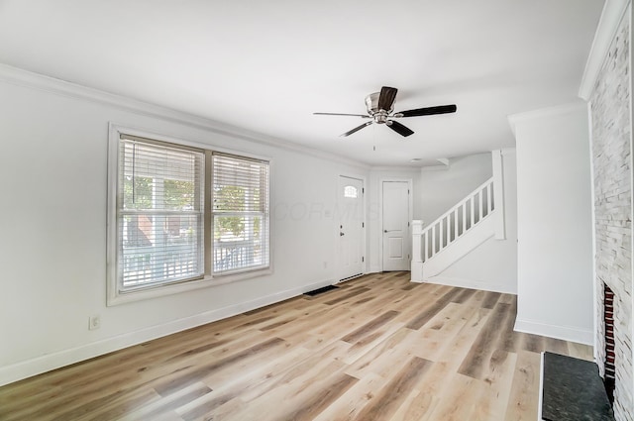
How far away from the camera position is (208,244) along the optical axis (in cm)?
356

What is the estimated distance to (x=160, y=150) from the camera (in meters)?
3.14

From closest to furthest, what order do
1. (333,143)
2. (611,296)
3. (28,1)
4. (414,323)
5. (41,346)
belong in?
(28,1) → (611,296) → (41,346) → (414,323) → (333,143)

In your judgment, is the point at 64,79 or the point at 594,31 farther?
the point at 64,79

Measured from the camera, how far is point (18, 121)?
92.0 inches

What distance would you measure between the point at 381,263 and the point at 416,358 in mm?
4055

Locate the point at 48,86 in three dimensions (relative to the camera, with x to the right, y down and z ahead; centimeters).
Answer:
(-223, -103, 244)

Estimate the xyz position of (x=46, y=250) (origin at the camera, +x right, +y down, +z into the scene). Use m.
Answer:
(-2.25, 0.33, 2.44)

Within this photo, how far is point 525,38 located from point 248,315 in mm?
3816

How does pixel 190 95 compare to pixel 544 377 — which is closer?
pixel 544 377

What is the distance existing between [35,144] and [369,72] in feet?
9.11

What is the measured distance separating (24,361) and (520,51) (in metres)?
4.39

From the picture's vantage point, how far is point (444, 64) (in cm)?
220

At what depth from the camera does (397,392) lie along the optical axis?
212 centimetres

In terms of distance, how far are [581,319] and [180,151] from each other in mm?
4603

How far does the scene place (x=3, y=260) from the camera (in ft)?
7.41

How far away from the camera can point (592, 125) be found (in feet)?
8.12

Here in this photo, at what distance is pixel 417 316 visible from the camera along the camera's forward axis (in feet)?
12.3

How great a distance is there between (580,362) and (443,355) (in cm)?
98

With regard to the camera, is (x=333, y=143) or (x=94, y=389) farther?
(x=333, y=143)

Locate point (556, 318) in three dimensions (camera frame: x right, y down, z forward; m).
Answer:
(2.54, 1.15, 3.12)

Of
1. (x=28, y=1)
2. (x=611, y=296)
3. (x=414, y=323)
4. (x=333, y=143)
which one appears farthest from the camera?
(x=333, y=143)

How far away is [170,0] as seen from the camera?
155 centimetres
